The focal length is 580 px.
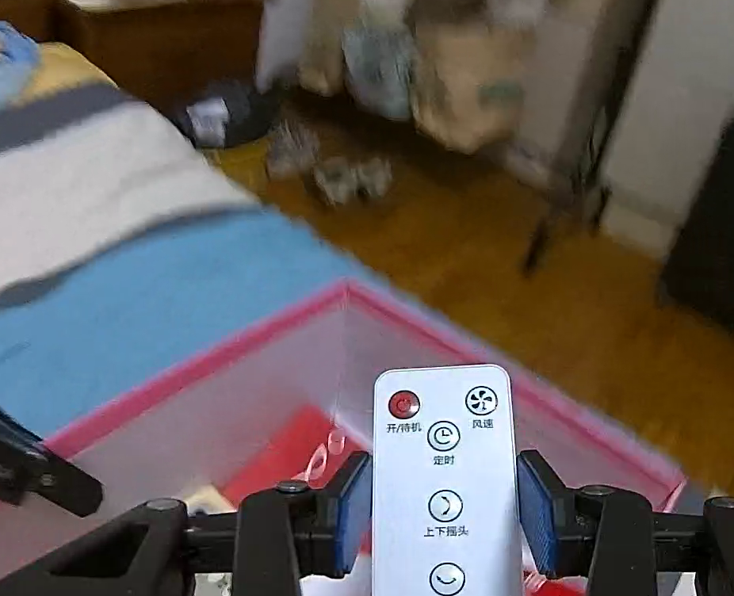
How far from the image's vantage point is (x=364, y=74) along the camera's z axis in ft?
5.083

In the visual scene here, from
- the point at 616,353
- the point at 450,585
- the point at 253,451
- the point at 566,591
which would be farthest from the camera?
the point at 616,353

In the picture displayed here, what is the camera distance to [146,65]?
1.049 m

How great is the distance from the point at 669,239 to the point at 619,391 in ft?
2.088

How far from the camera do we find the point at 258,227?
0.588m

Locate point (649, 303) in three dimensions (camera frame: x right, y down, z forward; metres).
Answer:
(0.708, 0.008, 1.369)

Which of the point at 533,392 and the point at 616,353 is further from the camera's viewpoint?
the point at 616,353

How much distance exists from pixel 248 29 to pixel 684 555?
4.290 ft

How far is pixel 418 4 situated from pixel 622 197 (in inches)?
32.07

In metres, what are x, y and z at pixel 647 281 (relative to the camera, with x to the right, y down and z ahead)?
(0.739, -0.051, 1.444)

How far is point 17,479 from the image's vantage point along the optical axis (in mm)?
183

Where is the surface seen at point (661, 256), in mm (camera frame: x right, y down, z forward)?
(836, -130, 1541)

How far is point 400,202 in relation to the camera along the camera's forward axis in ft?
5.041

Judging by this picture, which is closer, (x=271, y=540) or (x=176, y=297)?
(x=271, y=540)

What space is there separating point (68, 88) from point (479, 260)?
978 mm

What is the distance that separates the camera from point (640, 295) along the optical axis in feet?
4.553

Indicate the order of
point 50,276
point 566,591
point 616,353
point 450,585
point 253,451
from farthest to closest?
point 616,353
point 50,276
point 253,451
point 566,591
point 450,585

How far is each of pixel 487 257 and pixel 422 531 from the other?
4.347ft

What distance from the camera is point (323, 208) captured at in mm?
1452

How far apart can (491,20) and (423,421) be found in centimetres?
157.7

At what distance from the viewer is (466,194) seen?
5.378 feet

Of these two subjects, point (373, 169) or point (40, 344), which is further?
point (373, 169)

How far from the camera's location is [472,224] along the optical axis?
4.957 feet
